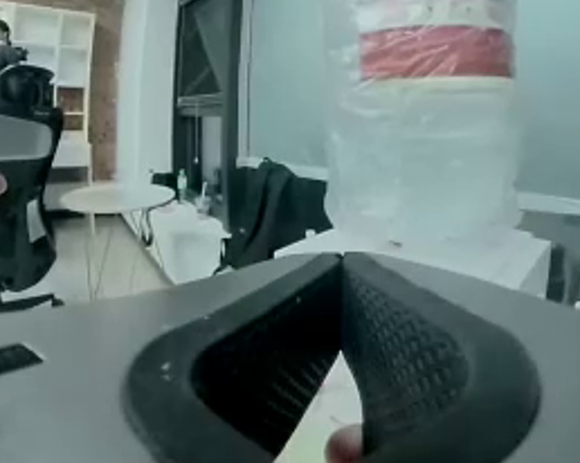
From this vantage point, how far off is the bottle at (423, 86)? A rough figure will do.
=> About 303 millimeters
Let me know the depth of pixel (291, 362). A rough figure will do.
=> About 103 millimeters
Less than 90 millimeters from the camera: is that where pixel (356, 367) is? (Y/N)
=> N
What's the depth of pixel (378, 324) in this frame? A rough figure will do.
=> About 100 millimeters
